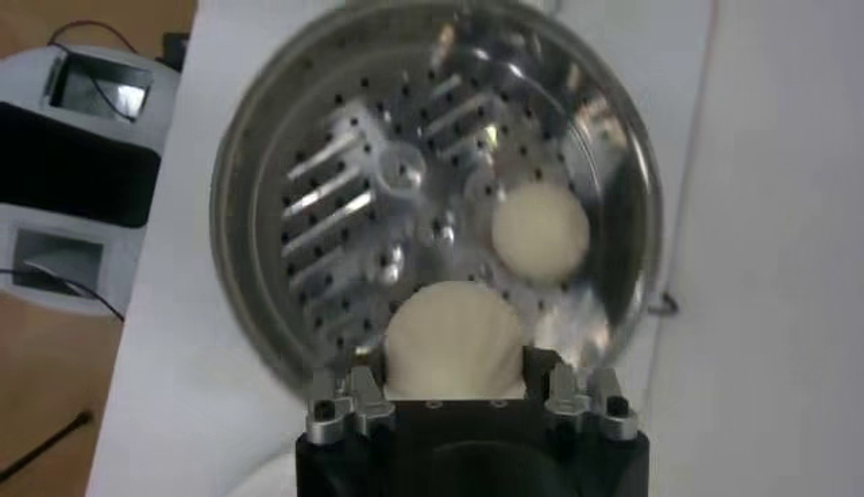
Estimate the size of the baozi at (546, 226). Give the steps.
Actual span ≈ 7.0 cm
Edge pixels: (507, 266), (575, 198)
Span in pixels = √((575 - 507)² + (266 - 198)²) = 96 px
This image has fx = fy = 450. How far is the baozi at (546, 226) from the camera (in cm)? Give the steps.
Depth = focal length × actual span / span in pixels = 450 × 7.0 / 96 = 32.8 cm
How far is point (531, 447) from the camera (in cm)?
14.3
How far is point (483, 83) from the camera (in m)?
0.361
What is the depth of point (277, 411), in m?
0.479
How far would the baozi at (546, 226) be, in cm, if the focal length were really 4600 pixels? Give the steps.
Depth = focal length × actual span / span in pixels = 4600 × 7.0 / 96 = 335.4 cm
